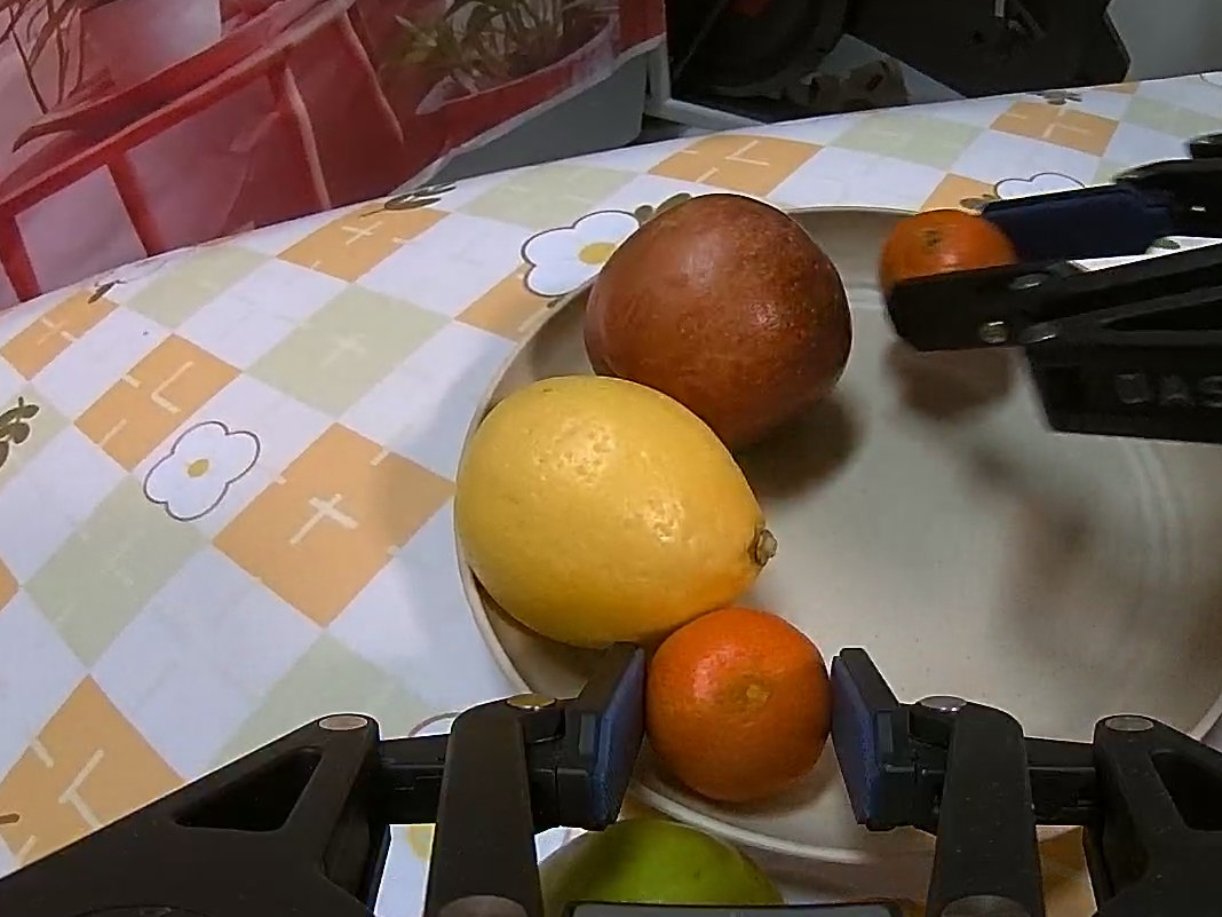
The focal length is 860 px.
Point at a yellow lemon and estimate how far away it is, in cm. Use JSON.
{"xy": [608, 519], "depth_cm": 15.6}
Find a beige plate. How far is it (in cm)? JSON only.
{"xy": [1058, 580], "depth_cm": 19.6}
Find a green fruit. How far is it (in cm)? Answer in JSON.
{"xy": [645, 860], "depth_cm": 12.1}
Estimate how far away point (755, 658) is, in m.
0.144
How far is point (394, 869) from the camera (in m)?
0.153
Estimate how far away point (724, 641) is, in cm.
14.7
